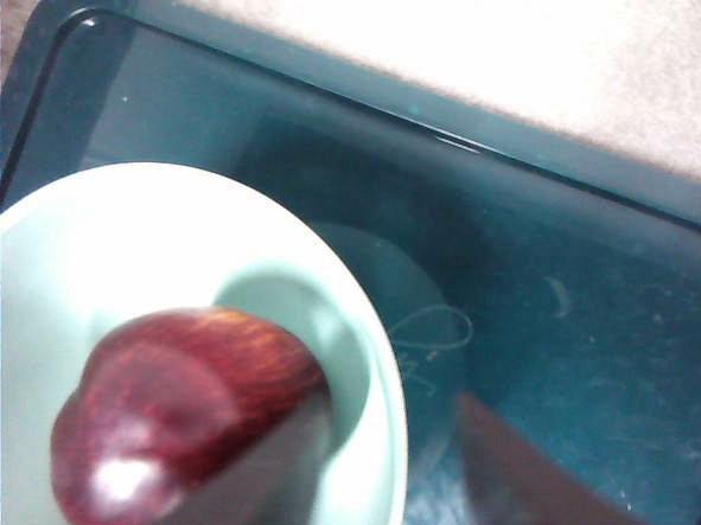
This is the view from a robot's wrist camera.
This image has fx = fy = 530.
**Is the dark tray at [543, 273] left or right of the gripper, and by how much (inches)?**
1.7 inches to the right

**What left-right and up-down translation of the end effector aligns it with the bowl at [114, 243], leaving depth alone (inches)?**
2.7 inches to the left, then 1.3 inches up

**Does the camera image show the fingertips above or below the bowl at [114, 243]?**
below

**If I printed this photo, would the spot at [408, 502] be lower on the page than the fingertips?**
yes

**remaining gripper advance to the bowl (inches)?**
0.9 inches

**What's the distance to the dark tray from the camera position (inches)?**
6.0 inches

